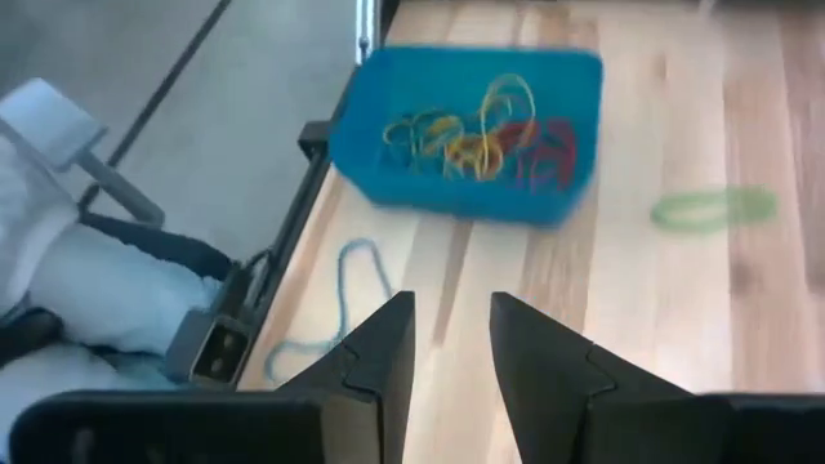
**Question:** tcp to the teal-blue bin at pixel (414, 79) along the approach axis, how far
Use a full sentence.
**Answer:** To be level with the teal-blue bin at pixel (414, 79), the gripper must still advance 0.293 meters.

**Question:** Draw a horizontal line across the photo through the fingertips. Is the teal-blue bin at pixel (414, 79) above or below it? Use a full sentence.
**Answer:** In the photo, the teal-blue bin at pixel (414, 79) is above the fingertips.

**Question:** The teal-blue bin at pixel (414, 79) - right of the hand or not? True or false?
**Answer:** False

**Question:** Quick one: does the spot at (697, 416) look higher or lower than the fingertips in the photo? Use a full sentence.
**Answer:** The spot at (697, 416) is lower in the photo.

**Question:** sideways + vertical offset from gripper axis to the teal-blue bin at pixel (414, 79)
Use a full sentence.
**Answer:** The sideways and vertical offset from the gripper's axis to the teal-blue bin at pixel (414, 79) is 0.012 meters to the left and 0.054 meters up.

